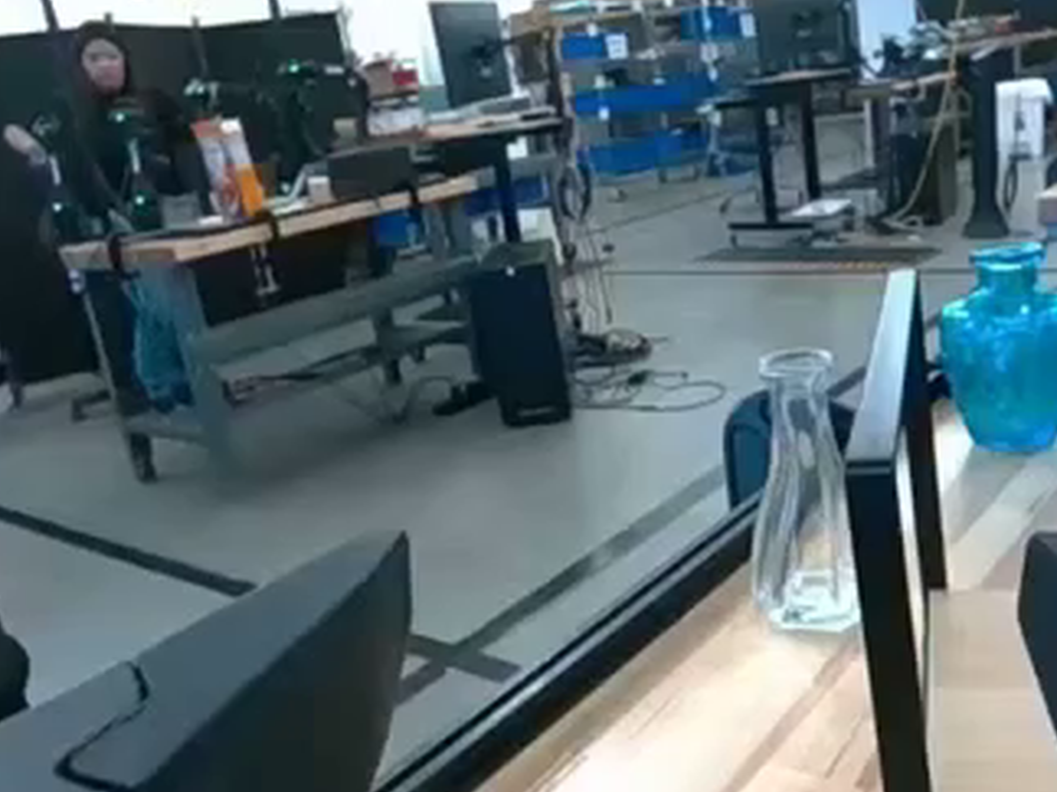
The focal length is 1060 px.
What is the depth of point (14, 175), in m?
3.473
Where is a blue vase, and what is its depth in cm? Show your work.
Pixel: (1009, 325)
Endpoints: (1011, 247), (1011, 450)
Size in the image = 450 - 247 = 203 px
Physical size ≈ 13.2 cm
Depth = focal length · physical size / size in the image = 1060 · 13.2 / 203 = 68.9 cm
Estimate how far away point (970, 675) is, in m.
0.373
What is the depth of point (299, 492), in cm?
347.0
